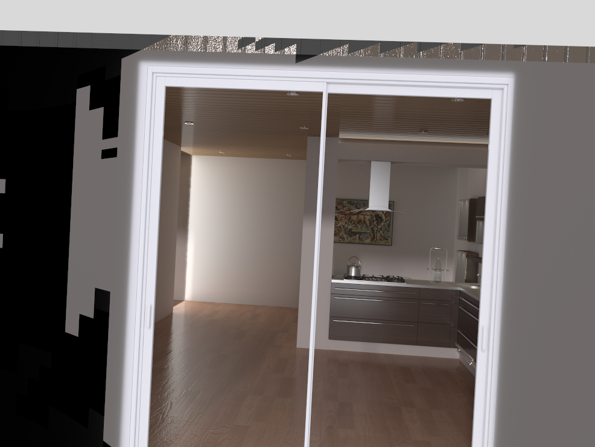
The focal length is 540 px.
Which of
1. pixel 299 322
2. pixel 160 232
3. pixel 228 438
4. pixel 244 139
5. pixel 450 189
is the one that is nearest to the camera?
pixel 228 438

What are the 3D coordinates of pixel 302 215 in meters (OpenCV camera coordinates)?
(0.08, -0.14, 9.78)

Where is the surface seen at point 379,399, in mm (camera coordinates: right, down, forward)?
(774, 1654, 5043)

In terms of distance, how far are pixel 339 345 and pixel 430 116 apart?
10.4 ft

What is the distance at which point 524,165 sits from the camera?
3.28 metres

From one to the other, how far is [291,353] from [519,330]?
3.67 m

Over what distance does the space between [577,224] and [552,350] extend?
780mm

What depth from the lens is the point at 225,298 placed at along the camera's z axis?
32.5ft

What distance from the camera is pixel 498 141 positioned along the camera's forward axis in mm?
3342

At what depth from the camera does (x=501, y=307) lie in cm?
330

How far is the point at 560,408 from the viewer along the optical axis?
3280 millimetres

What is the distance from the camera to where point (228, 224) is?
32.4ft

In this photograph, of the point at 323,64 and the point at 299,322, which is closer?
the point at 323,64

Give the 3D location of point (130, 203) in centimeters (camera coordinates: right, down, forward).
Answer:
(-108, -13, 345)

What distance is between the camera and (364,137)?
6664 millimetres

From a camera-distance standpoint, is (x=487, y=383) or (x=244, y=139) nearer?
(x=487, y=383)

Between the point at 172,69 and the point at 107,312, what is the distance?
1627mm

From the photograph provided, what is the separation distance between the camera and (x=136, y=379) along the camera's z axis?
347 centimetres

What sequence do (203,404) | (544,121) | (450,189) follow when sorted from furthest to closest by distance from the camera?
(450,189) > (203,404) > (544,121)

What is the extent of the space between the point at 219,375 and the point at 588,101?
163 inches

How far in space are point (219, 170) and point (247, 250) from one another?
5.15 ft

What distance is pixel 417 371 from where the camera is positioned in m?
6.04

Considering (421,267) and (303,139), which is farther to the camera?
(421,267)
